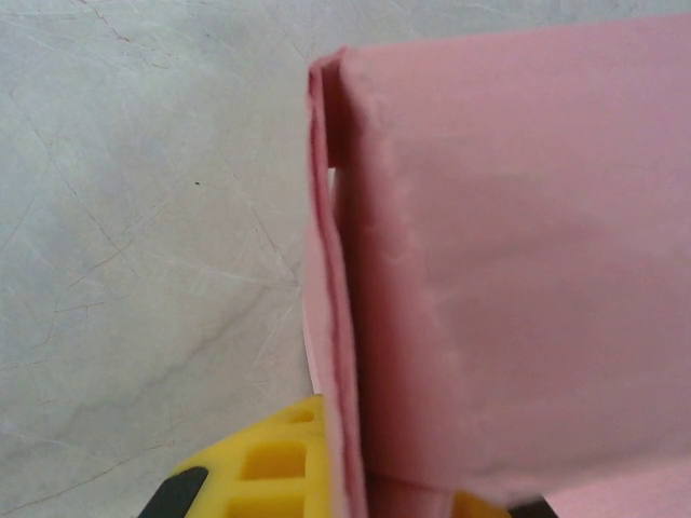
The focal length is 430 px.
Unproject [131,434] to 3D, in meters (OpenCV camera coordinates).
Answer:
(-0.058, 0.049, 0.117)

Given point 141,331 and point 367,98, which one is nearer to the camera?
point 141,331

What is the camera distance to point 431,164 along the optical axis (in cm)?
13.5

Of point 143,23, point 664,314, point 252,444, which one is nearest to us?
point 252,444

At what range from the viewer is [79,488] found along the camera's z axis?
113 mm

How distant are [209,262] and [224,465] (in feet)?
0.249

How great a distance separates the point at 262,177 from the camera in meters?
0.137

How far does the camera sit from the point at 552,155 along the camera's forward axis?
137 mm

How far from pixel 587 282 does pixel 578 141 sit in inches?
2.08

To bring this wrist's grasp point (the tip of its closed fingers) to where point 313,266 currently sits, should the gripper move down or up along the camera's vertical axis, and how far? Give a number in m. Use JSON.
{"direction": "up", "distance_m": 0.033}

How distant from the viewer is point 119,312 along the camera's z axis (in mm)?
123

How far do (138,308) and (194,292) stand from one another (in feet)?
0.054

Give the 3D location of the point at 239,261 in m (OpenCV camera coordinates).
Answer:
(-0.031, 0.000, 0.131)

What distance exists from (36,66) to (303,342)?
0.397 ft

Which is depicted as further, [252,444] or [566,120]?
[566,120]

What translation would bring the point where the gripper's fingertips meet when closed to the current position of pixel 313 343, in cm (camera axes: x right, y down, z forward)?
(-0.8, -1.0, 3.4)

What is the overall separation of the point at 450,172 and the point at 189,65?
0.306ft

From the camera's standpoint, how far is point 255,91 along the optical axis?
0.468ft

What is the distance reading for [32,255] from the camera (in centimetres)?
12.2

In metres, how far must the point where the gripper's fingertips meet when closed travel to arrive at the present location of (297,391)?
0.037

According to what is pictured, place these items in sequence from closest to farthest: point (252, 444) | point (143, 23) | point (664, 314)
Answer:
point (252, 444), point (664, 314), point (143, 23)

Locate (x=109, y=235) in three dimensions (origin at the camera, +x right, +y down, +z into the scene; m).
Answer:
(-0.069, -0.007, 0.126)

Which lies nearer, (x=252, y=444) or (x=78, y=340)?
(x=252, y=444)

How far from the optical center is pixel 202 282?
12.8cm

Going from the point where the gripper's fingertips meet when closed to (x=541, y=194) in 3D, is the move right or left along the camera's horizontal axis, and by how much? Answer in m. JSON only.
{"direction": "right", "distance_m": 0.061}

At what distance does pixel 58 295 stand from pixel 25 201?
3.0 centimetres

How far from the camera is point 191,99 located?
13.8 centimetres
